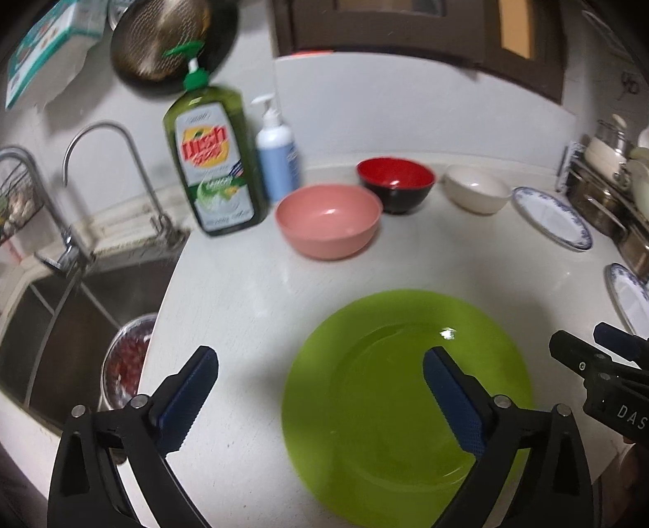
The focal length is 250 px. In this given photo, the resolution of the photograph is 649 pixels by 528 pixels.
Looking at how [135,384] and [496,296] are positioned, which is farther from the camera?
[135,384]

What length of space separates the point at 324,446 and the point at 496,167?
23.01 inches

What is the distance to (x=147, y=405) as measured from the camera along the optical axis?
0.189 ft

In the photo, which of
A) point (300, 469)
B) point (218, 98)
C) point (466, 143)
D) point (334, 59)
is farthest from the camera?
point (466, 143)

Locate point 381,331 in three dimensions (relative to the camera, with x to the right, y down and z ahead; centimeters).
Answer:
(5.2, 6.0, 21.8)

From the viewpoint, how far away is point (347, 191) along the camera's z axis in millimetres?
337

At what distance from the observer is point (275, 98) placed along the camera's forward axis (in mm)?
337

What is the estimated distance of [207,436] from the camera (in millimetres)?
160

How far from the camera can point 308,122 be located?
14.69 inches

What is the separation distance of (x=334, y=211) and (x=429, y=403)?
0.869 ft

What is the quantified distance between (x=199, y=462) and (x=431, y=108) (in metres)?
0.576

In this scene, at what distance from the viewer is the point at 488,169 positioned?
434 millimetres

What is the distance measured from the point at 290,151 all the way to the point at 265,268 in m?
0.175

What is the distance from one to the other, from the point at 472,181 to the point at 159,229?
559 millimetres

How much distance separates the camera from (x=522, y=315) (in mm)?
222

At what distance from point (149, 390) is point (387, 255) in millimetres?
313

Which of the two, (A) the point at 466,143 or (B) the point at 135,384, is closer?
(B) the point at 135,384

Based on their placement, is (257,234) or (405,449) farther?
(257,234)

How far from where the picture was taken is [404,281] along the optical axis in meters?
0.274

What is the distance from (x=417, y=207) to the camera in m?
0.387

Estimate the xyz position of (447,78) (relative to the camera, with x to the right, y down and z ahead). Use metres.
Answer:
(0.217, -0.329, 0.319)

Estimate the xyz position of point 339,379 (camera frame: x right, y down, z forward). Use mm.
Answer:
(13, 93, 190)

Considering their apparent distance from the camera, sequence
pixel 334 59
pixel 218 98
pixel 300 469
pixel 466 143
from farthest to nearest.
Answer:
pixel 466 143, pixel 334 59, pixel 218 98, pixel 300 469
